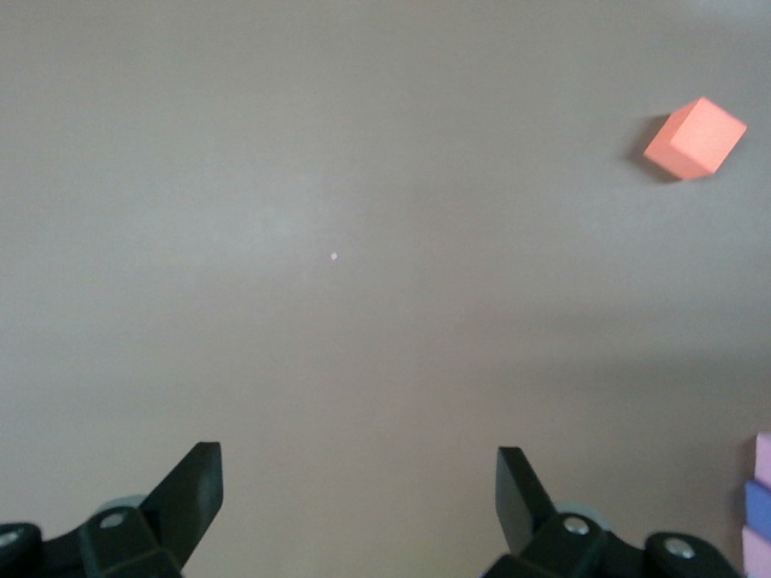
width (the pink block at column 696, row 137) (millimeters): 78
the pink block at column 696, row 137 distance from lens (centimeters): 52
